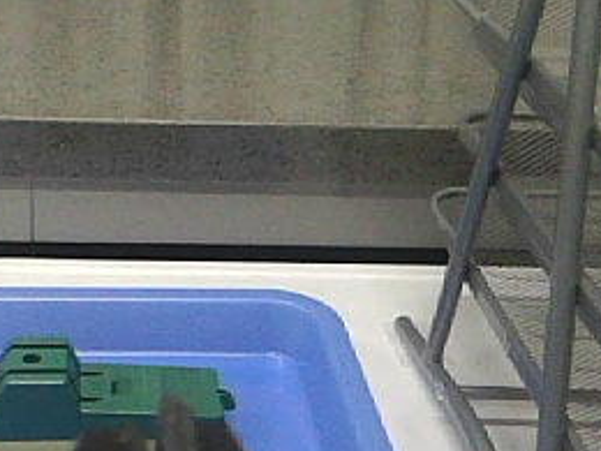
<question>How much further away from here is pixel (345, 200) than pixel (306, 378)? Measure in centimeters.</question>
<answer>roughly 12.9 centimetres</answer>
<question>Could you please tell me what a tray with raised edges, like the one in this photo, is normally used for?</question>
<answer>It is normally used for holding or carrying things.</answer>
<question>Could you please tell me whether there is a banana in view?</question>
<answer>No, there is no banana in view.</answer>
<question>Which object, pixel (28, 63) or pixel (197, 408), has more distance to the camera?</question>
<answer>pixel (28, 63)</answer>
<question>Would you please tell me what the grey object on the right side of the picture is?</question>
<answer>It is a grey rack made of bars.</answer>
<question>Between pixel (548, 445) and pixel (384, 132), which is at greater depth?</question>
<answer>pixel (384, 132)</answer>
